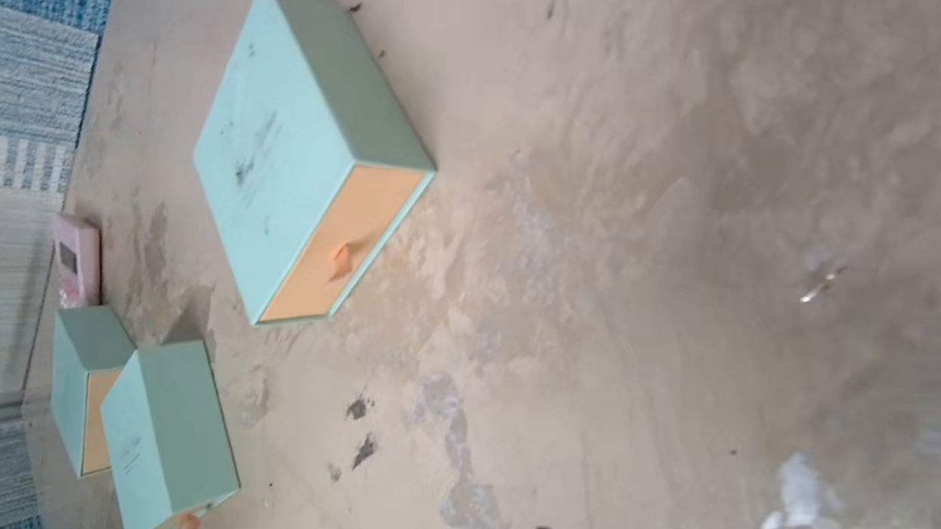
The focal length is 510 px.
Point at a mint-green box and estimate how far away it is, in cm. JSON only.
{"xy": [172, 463], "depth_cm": 28.8}
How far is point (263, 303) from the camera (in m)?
0.20
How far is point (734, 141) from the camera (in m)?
0.13
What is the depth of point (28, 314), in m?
0.68
